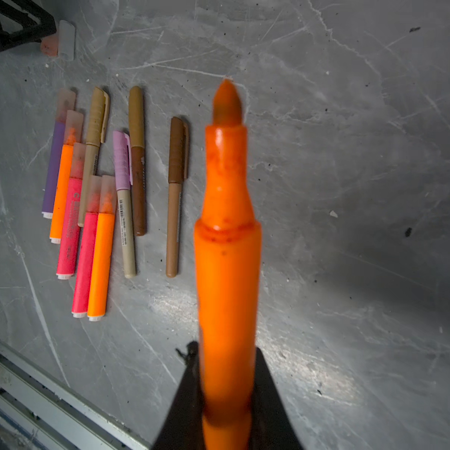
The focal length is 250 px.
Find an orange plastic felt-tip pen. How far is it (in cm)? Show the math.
Position in the image: (228, 236)
Opposite edges: (195, 264), (259, 264)
Apparent size = 259 - 195 = 64 px
True size ≈ 1.6 cm
Depth = focal length · true size / apparent size = 250 · 1.6 / 64 = 6.2 cm
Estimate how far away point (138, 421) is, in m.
0.234
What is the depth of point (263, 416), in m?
0.061
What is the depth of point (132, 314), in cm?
24.4
